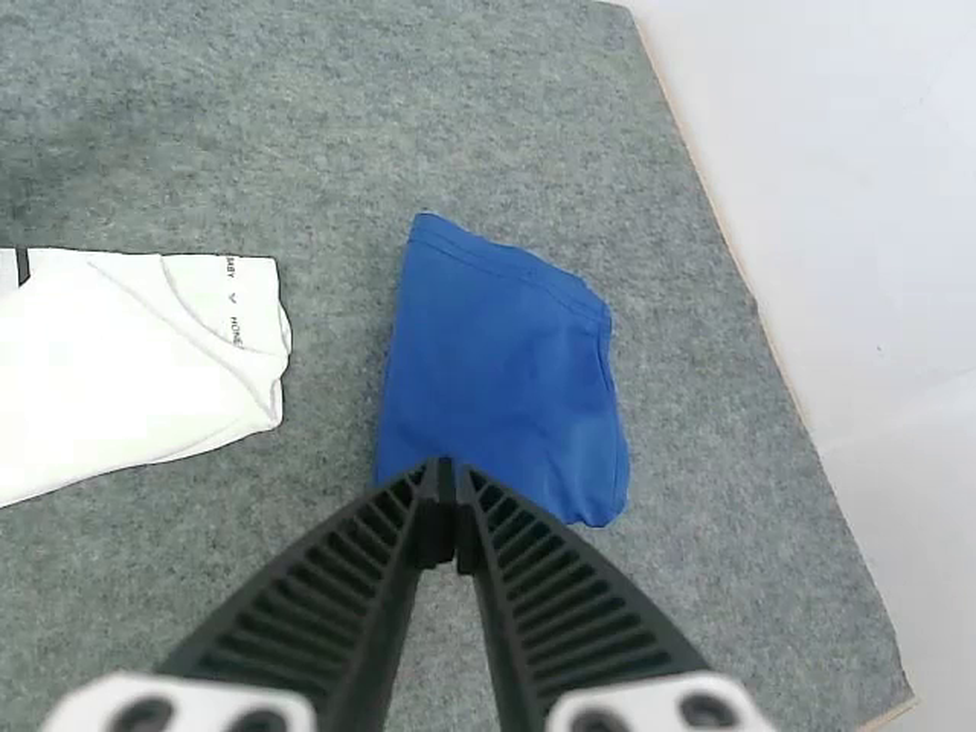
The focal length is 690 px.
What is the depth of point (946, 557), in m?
0.44
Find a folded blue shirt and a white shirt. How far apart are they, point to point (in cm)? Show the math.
Folded blue shirt: pixel (505, 366), depth ≈ 40.0 cm
White shirt: pixel (138, 359), depth ≈ 33.2 cm
Gap across the image ≈ 17.7 cm
Depth gap = 40.0 - 33.2 = 6.8 cm
Distance = √(gap across the image² + depth gap²) = √(17.7² + 6.8²) = 19.0 cm
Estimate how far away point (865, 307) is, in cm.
47.0
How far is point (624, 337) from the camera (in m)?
0.47
